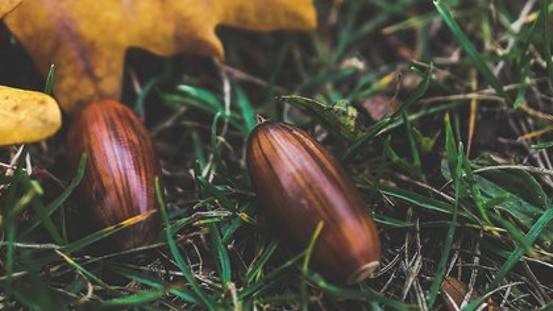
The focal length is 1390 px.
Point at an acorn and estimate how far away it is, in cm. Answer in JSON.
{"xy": [312, 200], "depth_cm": 21.7}
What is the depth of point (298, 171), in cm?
21.9
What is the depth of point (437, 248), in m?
0.226
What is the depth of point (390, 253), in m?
0.224
